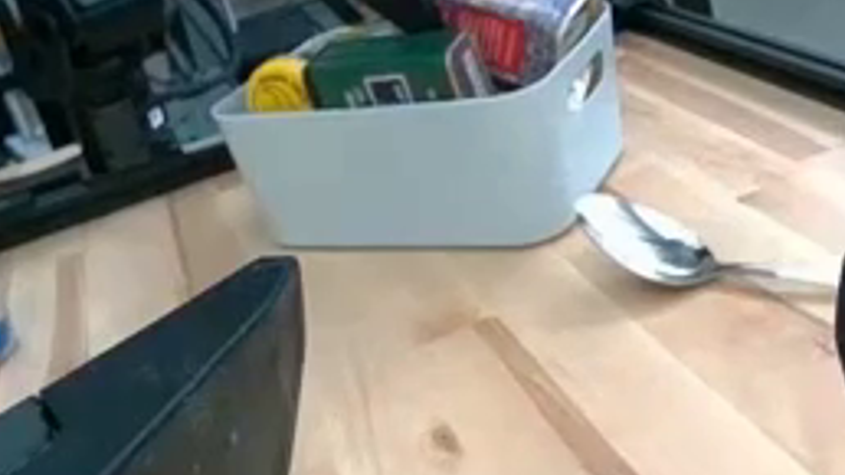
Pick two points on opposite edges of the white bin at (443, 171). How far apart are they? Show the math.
Real span ≈ 19.9 cm
Edges: (255, 196), (617, 116)
Span in the image = √((617 − 255)² + (196 − 116)²) = 371 px
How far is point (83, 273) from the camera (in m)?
0.63
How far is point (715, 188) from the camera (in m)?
0.54
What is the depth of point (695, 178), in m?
0.55
